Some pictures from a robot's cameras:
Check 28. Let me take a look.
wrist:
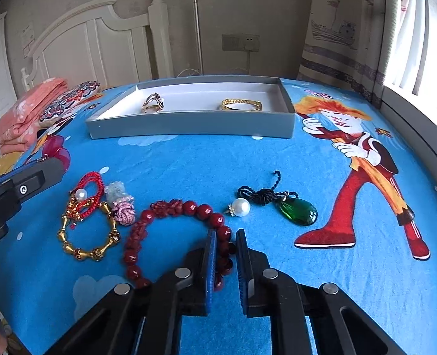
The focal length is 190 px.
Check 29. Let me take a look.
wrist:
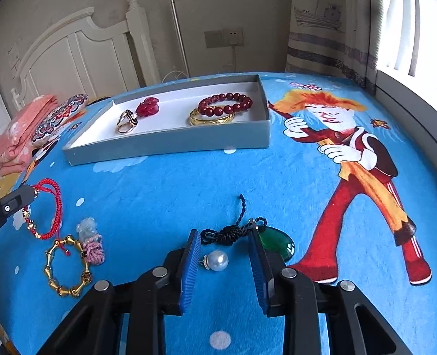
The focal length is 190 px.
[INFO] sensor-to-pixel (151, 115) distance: 30.2 cm
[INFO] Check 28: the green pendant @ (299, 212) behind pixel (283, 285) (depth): 7.2 cm
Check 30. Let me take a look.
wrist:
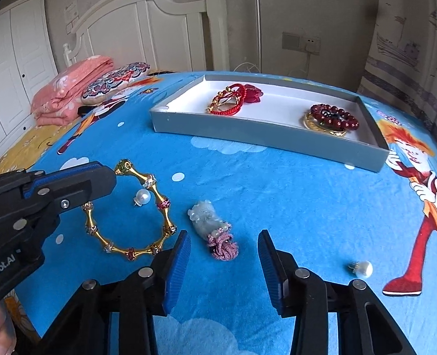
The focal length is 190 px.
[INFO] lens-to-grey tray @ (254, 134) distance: 20.4 cm
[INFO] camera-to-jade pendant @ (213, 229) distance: 13.0 cm
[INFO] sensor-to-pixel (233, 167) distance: 19.2 cm
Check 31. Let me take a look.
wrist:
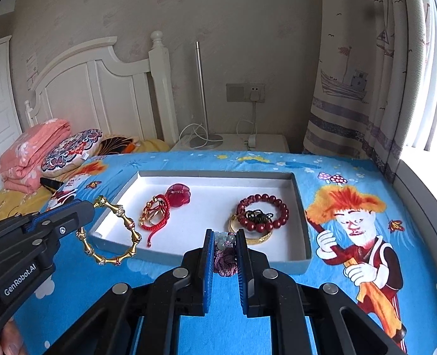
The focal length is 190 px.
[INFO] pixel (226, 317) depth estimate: 16.1 cm
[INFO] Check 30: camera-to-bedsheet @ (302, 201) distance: 15.5 cm
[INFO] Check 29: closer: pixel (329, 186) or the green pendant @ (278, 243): the green pendant @ (278, 243)
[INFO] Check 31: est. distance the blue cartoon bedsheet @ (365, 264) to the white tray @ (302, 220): 11.2 cm
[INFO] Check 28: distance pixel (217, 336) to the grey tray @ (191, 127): 20.9 cm
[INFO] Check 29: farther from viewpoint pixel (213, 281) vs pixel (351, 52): pixel (351, 52)
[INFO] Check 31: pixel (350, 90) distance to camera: 44.9 cm
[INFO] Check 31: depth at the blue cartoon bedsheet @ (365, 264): 18.1 cm
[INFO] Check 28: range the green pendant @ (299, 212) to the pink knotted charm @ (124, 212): 13.5 cm
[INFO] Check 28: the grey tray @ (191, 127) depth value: 22.6 cm
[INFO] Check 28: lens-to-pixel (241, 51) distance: 80.3 cm
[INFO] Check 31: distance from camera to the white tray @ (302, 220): 23.5 cm
